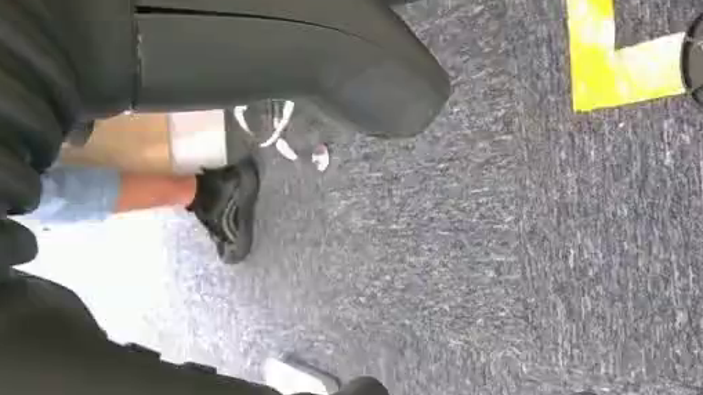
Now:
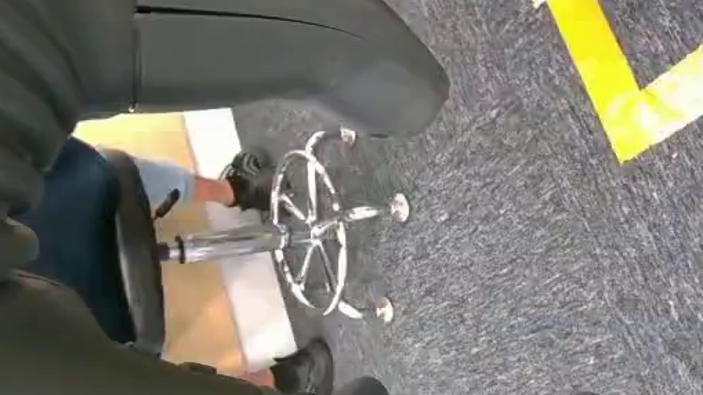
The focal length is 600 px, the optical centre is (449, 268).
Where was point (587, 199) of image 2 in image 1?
[534, 131]
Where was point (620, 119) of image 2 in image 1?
[587, 70]
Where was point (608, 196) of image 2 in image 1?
[553, 137]
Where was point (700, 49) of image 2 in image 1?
[679, 37]
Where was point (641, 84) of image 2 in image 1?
[617, 45]
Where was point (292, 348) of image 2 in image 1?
[221, 161]
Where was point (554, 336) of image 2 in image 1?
[466, 241]
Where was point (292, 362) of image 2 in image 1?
[219, 176]
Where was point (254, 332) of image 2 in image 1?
[187, 132]
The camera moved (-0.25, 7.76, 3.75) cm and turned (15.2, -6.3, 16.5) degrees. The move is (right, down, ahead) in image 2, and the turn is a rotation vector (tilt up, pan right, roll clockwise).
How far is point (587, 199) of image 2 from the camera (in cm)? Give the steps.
In image 1: (534, 131)
Lens distortion: small
With the camera's turn undone = (534, 131) rotated by (-15.2, 6.3, -16.5) degrees = (579, 262)
Shift in y = 262 - 199 = 63 px
Pixels from centre = 262 - 268 = -6 px
Depth = (focal length * move down - pixels from centre * move ahead) / shift = (600 * 7.76 - (-6) * 3.75) / 63 = (4656 - (-22.5)) / 63 = 4678.5 / 63 = 74.3 cm
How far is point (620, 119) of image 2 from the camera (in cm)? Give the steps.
In image 1: (587, 70)
Lens distortion: small
With the camera's turn undone = (587, 70) rotated by (-15.2, 6.3, -16.5) degrees = (609, 192)
Shift in y = 192 - 119 = 73 px
Pixels from centre = 192 - 268 = -76 px
Depth = (focal length * move down - pixels from centre * move ahead) / shift = (600 * 7.76 - (-76) * 3.75) / 73 = (4656 - (-285)) / 73 = 4941 / 73 = 67.7 cm
